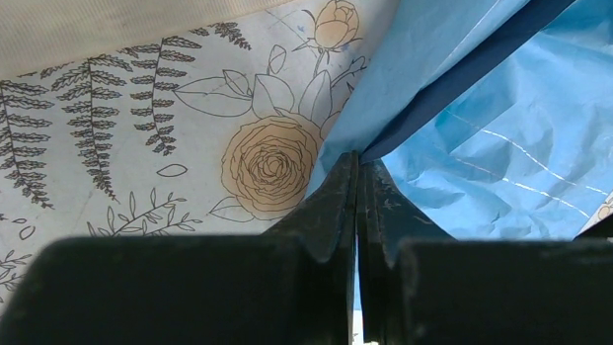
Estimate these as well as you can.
the cream ribbon located at (28, 28) lateral offset from jaws - left: 9.7 centimetres
the cream ribbon located at (28, 28) camera range - 12.2 centimetres
